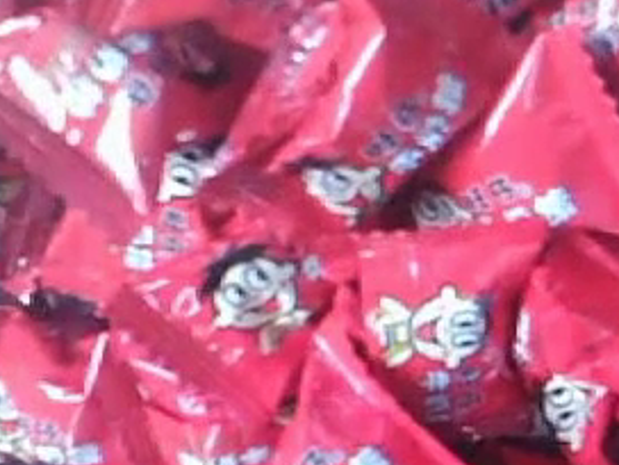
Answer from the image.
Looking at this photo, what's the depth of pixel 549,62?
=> 13.2 centimeters.
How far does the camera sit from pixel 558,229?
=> 14.0 centimeters.
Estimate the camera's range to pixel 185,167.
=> 14.4 centimeters.
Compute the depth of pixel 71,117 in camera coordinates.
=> 13.9 centimeters.
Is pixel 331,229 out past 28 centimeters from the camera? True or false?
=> False.
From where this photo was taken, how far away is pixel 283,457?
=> 14.9 centimeters.
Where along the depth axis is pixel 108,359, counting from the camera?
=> 16.5 centimeters.
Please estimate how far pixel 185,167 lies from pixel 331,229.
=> 2.0 centimeters.
